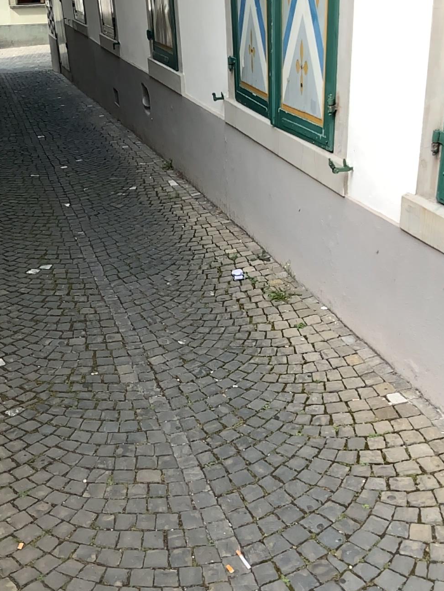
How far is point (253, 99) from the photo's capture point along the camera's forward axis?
175 inches

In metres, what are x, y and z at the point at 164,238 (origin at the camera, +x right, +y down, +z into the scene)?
(-0.39, -0.39, 4.99)

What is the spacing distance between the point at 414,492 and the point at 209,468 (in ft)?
2.46

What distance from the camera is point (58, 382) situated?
3.29 metres

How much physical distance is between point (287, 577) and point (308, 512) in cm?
30

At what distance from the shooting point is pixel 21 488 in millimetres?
2566

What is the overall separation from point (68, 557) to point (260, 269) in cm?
244

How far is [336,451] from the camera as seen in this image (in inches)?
108

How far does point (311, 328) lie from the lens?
3661 mm

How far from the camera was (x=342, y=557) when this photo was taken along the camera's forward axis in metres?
2.24

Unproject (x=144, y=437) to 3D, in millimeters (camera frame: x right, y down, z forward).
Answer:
(-312, 571, 2903)

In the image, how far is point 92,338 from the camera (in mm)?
3727

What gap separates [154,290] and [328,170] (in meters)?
1.29

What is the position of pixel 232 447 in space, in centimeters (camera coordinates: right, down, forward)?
(4, 60, 282)

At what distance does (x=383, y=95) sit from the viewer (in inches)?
118

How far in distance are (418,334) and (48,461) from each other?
1.57m

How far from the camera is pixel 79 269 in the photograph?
458cm

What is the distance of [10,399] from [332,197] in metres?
1.79
